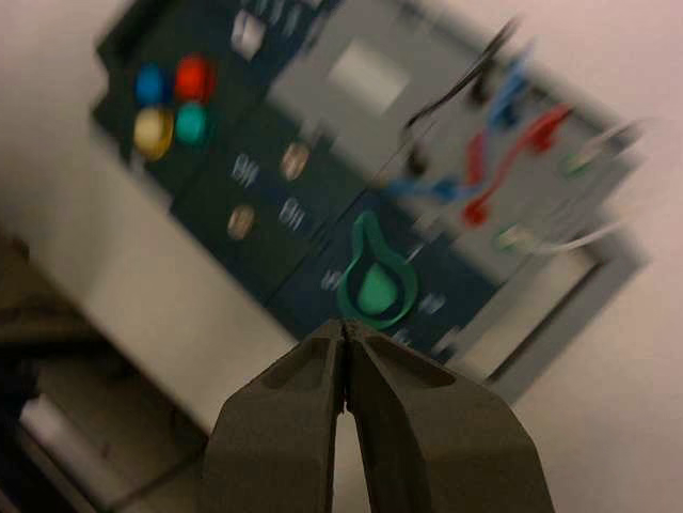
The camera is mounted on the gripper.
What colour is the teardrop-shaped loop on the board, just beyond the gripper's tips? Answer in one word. Green
What's the camera depth reading for the spot near <379, 282>? Report lengths in cm. 25.6 centimetres
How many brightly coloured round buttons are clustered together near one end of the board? Four buttons
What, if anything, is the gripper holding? The gripper does not appear to be holding anything.
Between the spot near <379, 282> and pixel <664, 363>, what's the distance? Report lengths in cm. 20.7 centimetres
